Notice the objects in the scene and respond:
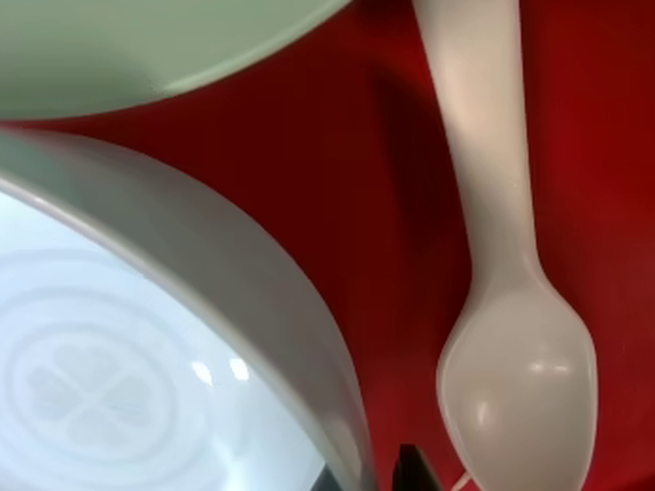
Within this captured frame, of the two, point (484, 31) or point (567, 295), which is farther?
point (567, 295)

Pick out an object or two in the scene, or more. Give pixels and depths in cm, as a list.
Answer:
- white spoon (518, 371): 11.9 cm
- light-blue bowl (67, 371): 11.2 cm

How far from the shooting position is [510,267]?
0.109 metres

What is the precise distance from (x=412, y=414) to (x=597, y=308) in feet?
0.149

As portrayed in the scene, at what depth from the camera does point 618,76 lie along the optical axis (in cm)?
11.0

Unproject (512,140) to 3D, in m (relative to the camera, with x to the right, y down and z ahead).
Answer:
(0.032, -0.018, 0.103)

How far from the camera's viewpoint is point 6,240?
0.105 metres

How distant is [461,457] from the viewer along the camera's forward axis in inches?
4.96

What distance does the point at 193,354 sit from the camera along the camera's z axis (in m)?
0.111

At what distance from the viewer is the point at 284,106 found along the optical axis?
110mm

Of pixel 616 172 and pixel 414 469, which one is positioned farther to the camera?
pixel 616 172

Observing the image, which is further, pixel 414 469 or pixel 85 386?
pixel 85 386

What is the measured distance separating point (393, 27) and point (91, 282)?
0.220 ft

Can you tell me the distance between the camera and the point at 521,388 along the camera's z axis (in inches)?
4.75

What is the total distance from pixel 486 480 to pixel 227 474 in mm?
54

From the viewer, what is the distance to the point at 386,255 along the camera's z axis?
11.9 centimetres

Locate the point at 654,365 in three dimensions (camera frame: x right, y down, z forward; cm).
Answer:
(7.3, 2.7, 13.0)

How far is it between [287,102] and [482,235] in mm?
42
